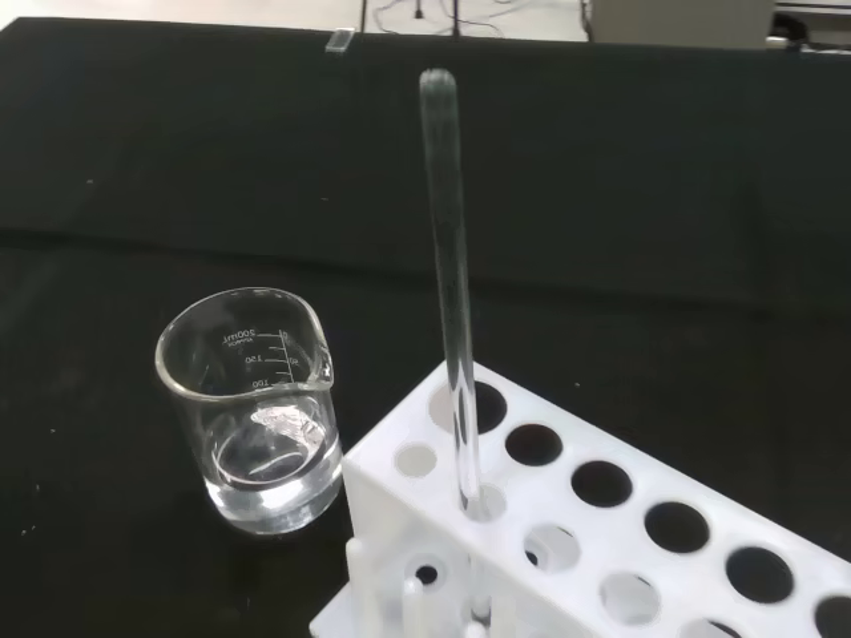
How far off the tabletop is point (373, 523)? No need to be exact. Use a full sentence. Point (373, 523) is 51 millimeters above the tabletop.
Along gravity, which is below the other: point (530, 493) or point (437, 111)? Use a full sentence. The one that's lower is point (530, 493).
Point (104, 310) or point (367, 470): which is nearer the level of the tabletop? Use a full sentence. Of point (104, 310) and point (367, 470), point (104, 310) is lower.
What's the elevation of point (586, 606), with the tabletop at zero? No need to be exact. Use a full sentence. Measured up from the tabletop, point (586, 606) is at 90 millimeters.
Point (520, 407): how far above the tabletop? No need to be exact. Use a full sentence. Relative to the tabletop, the height of point (520, 407) is 88 millimeters.
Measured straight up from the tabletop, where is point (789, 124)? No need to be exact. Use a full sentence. Point (789, 124) is 0 millimeters above the tabletop.
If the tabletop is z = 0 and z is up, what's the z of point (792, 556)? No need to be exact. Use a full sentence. Relative to the tabletop, the height of point (792, 556) is 90 millimeters.
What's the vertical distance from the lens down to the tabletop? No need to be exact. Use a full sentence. The lens's height over the tabletop is 332 millimeters.
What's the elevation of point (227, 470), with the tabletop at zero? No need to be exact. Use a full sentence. Measured up from the tabletop, point (227, 470) is at 47 millimeters.
